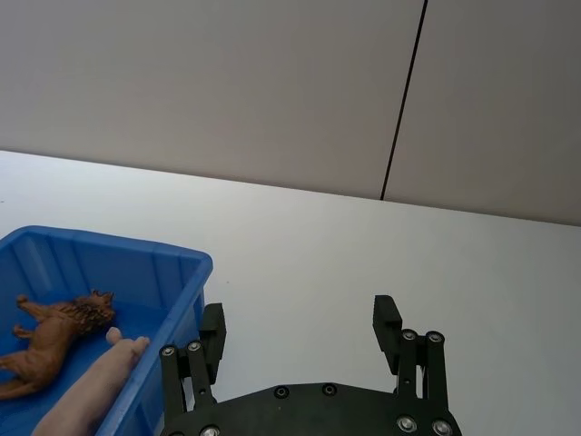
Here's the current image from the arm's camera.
lens-to-point 76,29 distance ... 470 millimeters
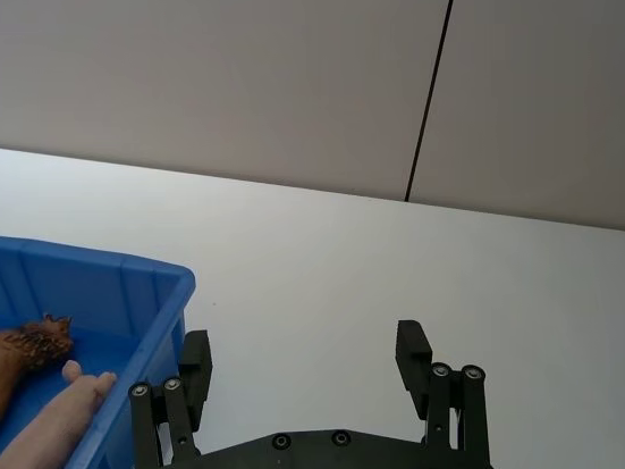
lens-to-point 547,233 distance ... 499 millimeters
